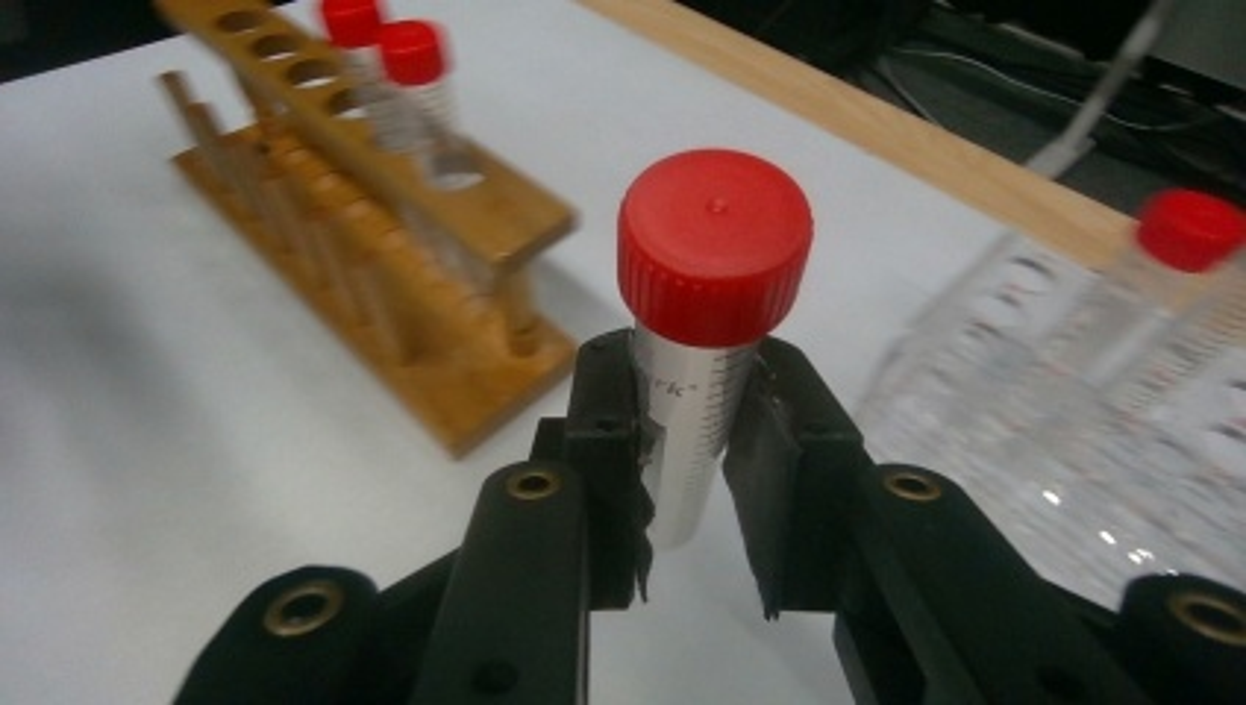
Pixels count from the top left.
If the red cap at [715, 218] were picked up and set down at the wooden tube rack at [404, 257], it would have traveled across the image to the left.
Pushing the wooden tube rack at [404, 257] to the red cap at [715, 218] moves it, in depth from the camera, closer
